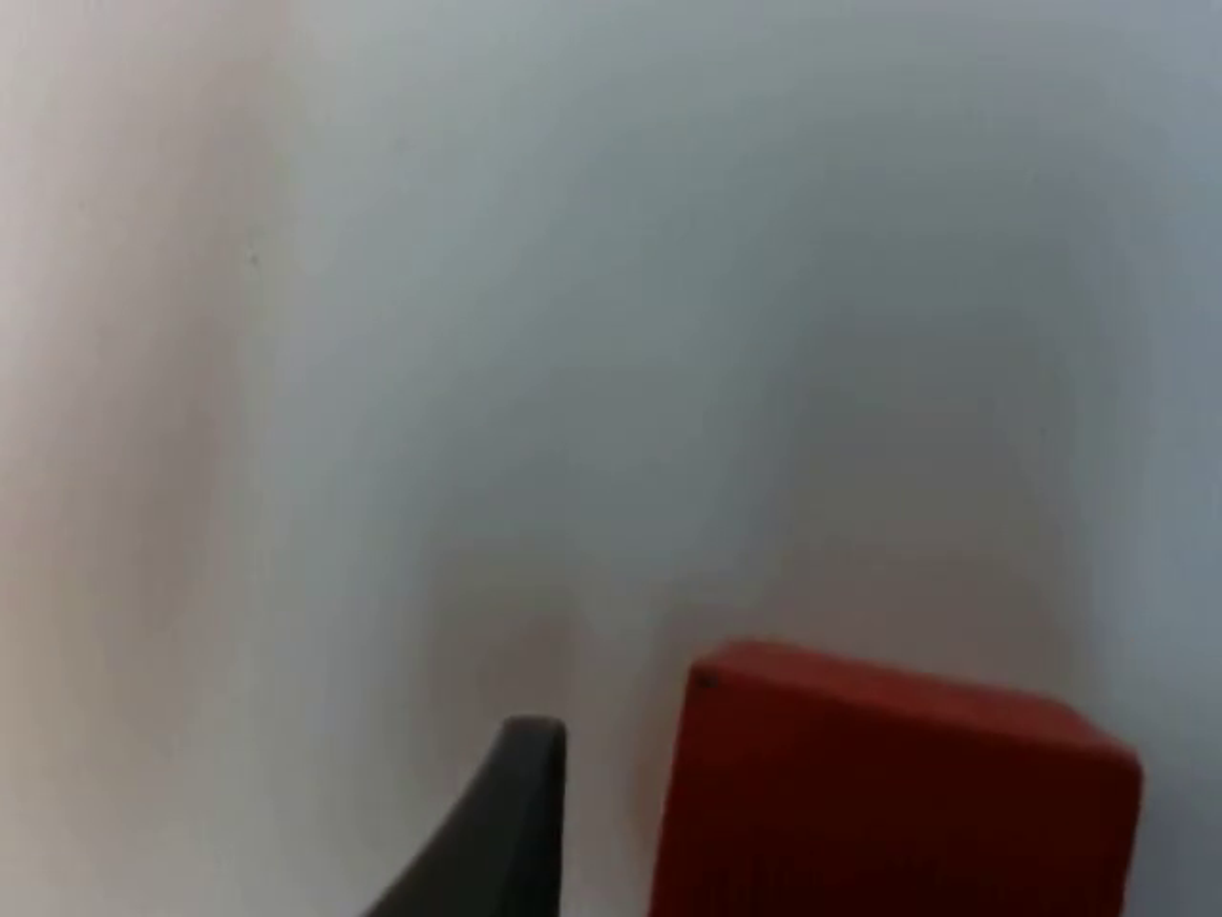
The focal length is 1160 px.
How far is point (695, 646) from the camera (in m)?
0.18
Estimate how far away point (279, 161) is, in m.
0.21
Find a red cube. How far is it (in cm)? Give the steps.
Position in the image: (842, 788)
Endpoints: (673, 779), (1140, 779)
Size in the image = 1140 - 673 = 467 px
True size ≈ 4.8 cm
Distance = focal length · true size / size in the image = 1160 · 4.8 / 467 = 11.9 cm
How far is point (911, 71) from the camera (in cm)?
18.4
